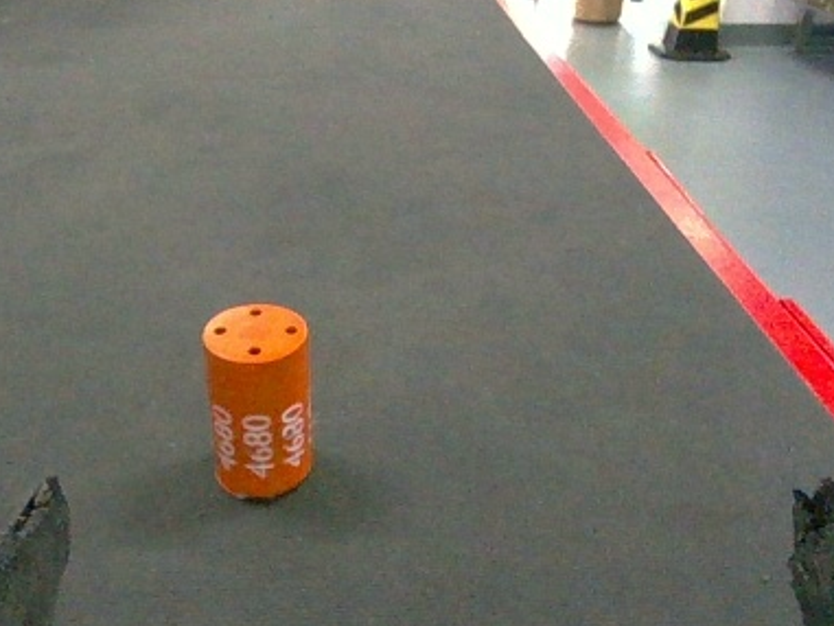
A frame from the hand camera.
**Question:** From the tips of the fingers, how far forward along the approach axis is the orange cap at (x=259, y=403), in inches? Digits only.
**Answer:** 8.5

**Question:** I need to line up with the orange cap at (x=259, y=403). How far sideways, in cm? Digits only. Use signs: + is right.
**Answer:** -5.1

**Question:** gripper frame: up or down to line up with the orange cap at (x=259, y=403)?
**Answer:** down

